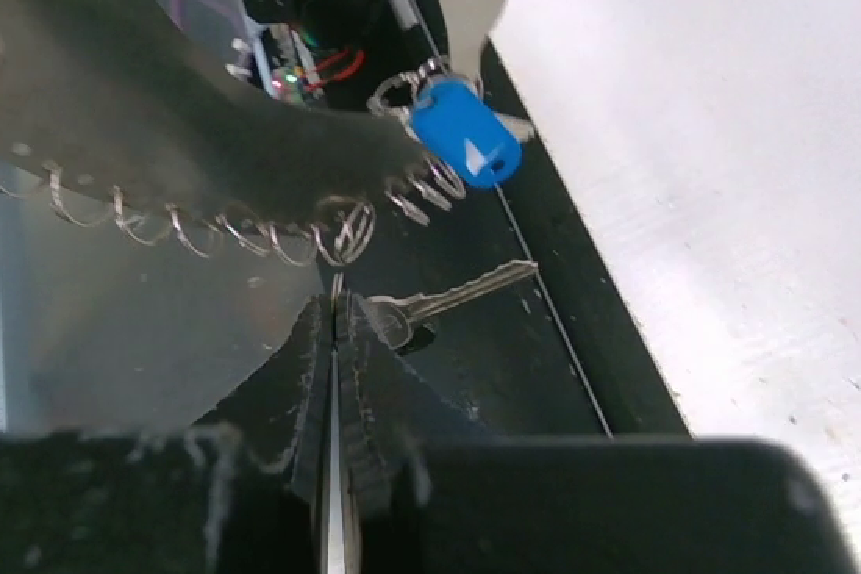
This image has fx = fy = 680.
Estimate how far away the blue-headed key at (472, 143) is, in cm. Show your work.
True size ≈ 4.0 cm
Opposite edges: (424, 90), (504, 179)
Size in the image = √((504 − 424)² + (179 − 90)²) = 120 px
Distance = focal length × true size / size in the image = 680 × 4.0 / 120 = 22.7 cm
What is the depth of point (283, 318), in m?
0.45
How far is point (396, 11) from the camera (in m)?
0.47
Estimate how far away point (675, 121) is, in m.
0.35
